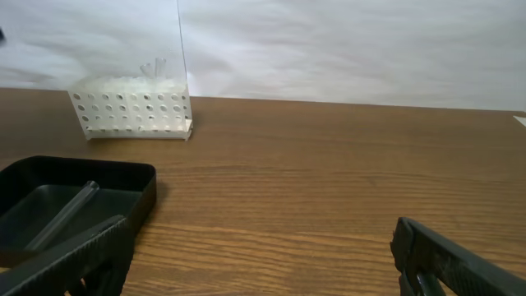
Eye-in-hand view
- the black tray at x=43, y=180 horizontal side vs hand: left
- remaining stroke from the gripper tips to the black tray (cm): 21.6
